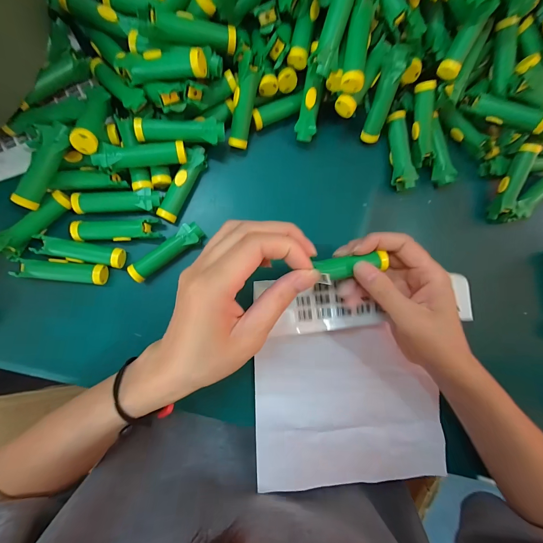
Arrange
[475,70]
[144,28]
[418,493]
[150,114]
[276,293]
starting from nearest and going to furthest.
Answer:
1. [276,293]
2. [144,28]
3. [150,114]
4. [475,70]
5. [418,493]

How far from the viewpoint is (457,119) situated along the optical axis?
0.304 metres

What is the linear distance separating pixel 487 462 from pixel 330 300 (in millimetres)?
228

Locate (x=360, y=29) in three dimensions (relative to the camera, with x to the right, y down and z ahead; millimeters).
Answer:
(76, -207, 234)

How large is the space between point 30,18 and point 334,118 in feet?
0.989

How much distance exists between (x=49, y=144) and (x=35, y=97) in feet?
0.163

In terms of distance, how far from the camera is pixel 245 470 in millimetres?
309

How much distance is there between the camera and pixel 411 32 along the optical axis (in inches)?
9.75

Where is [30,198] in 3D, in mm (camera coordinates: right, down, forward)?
(-219, -67, 248)

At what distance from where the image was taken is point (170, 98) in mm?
245

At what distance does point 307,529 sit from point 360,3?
0.444m

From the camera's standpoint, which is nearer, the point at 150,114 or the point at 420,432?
the point at 150,114

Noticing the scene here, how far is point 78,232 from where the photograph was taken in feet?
0.867

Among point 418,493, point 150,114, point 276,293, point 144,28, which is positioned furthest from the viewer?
point 418,493

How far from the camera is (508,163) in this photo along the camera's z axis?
30.5 cm

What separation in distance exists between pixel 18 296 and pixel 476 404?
1.455 ft

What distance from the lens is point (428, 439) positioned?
31.1 cm

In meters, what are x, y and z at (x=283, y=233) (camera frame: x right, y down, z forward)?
(0.008, -0.026, 0.186)

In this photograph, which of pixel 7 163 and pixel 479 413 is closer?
pixel 479 413

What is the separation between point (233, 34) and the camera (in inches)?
9.56

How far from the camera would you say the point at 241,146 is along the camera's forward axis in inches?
11.19

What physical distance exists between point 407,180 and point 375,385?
0.768 ft

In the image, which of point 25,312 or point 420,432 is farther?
point 420,432
